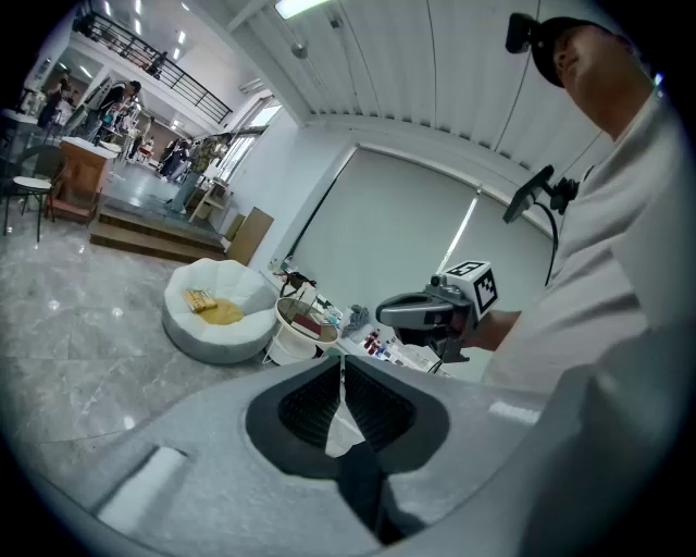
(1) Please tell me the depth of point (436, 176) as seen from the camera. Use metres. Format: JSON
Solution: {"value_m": 1.67}
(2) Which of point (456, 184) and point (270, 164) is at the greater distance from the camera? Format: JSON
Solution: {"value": "point (270, 164)"}
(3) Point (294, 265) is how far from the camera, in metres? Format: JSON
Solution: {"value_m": 2.17}
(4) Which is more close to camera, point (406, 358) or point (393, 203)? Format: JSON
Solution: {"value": "point (406, 358)"}
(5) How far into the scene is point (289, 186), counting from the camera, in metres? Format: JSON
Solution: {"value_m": 2.23}
